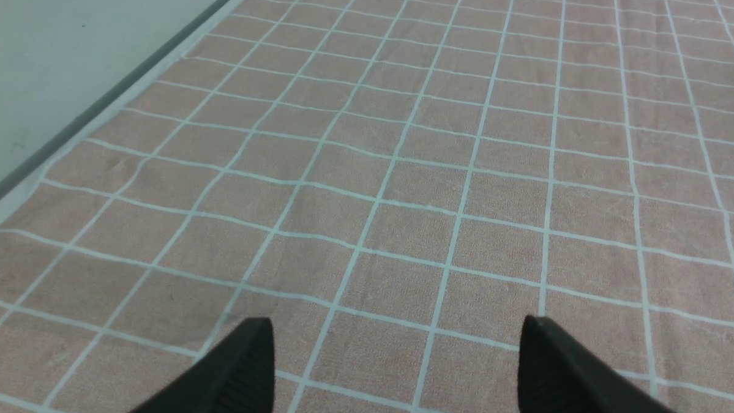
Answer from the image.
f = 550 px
How far are the surface at (x=145, y=365) and the surface at (x=401, y=208) from each other in inches? Number only.
5.9
Does the surface at (x=401, y=208) lie farther from the camera than the surface at (x=543, y=87)?
No.
Say the depth of the surface at (x=145, y=365). [inches] Number only.
9.4
Where along the depth axis is the surface at (x=173, y=238), counting from the camera in inches? Number only.
11.6
ok so the surface at (x=517, y=82) and the surface at (x=48, y=293), which one is further away from the camera in this shot
surface at (x=517, y=82)
